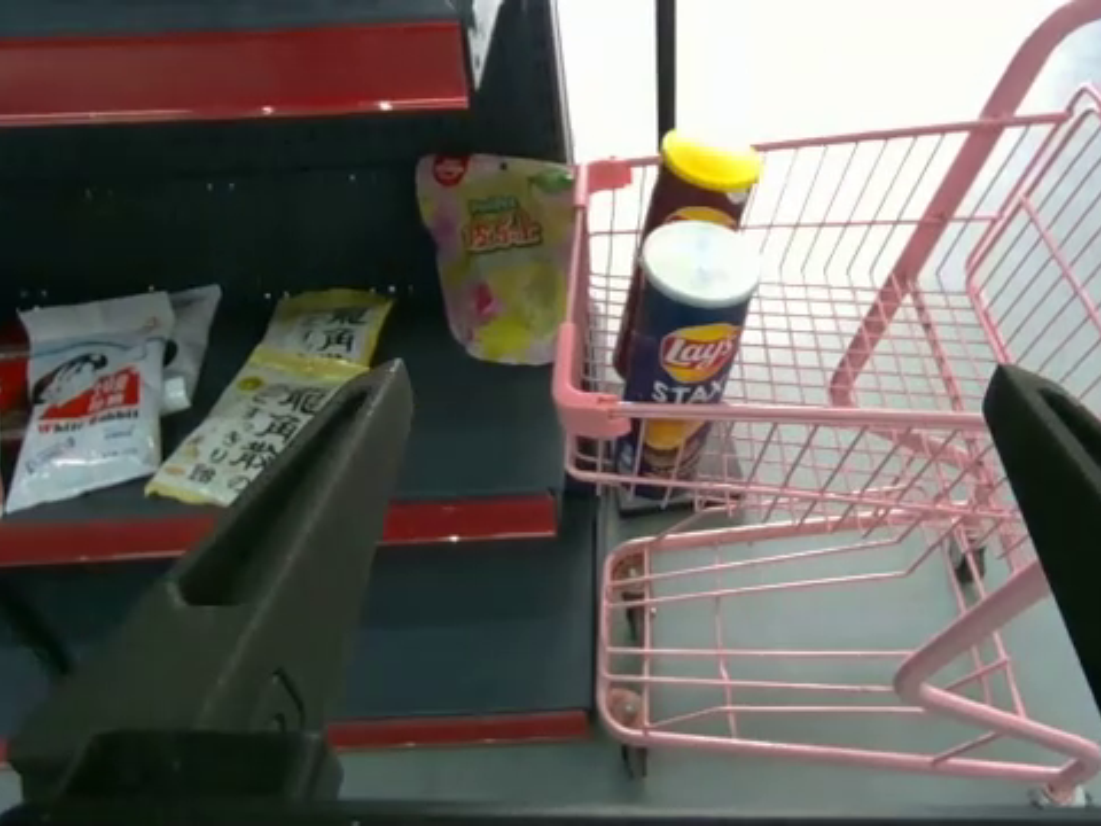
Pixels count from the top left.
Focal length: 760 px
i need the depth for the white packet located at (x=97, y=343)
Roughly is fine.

Around 77 centimeters

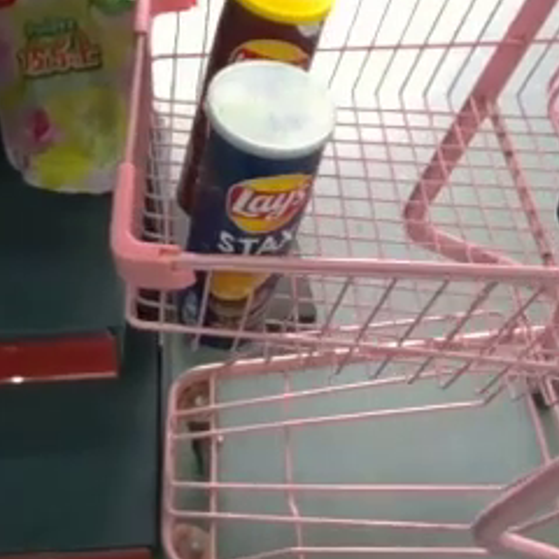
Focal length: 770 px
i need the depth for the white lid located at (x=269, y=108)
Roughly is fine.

Around 40 centimeters

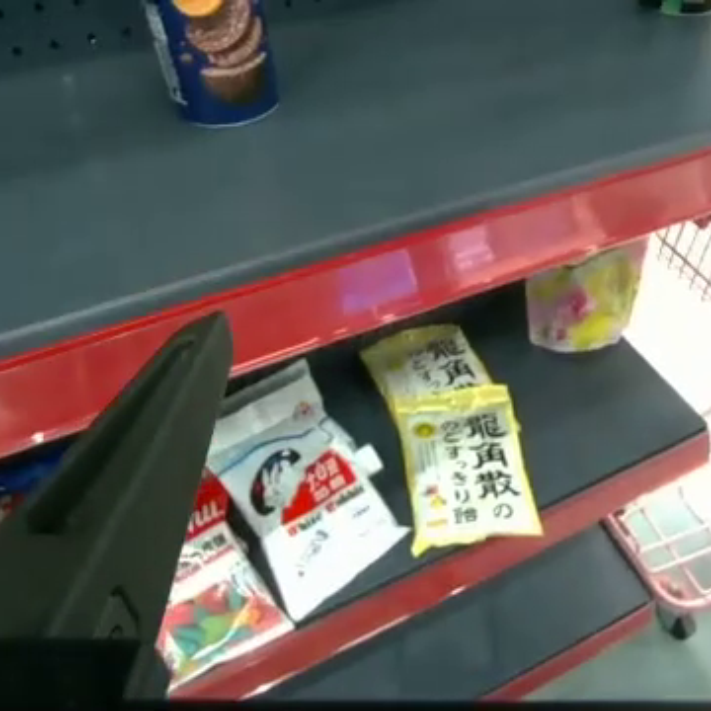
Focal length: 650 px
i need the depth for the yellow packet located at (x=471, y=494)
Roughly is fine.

Around 67 centimeters

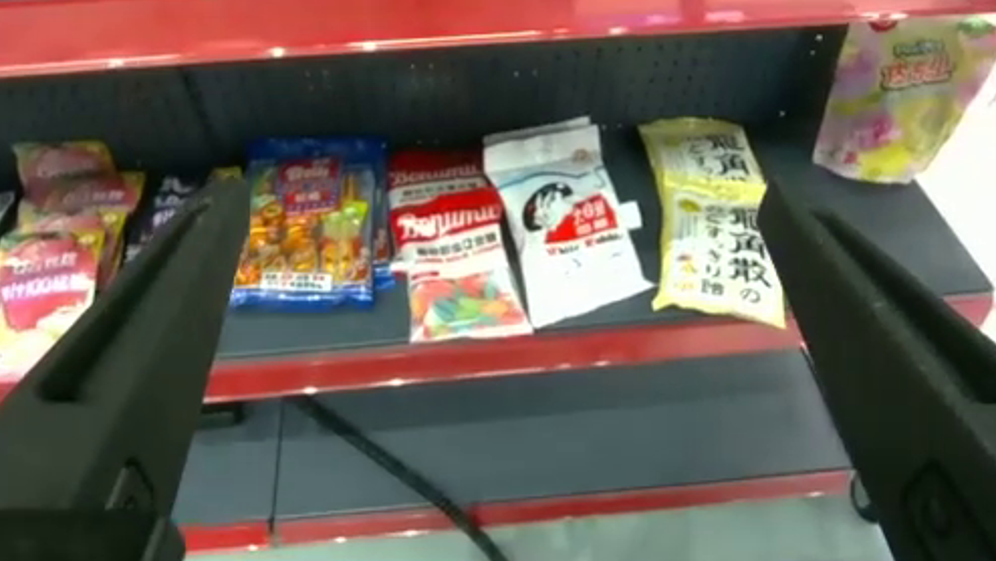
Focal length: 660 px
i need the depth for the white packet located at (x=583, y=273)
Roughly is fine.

Around 70 centimeters

